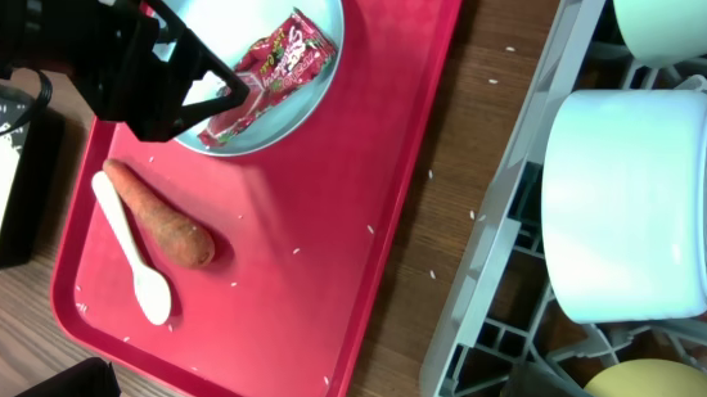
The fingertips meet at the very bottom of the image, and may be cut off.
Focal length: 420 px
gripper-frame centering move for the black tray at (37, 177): 11 inches to the left, 2 inches down.
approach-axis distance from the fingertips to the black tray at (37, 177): 13 inches.
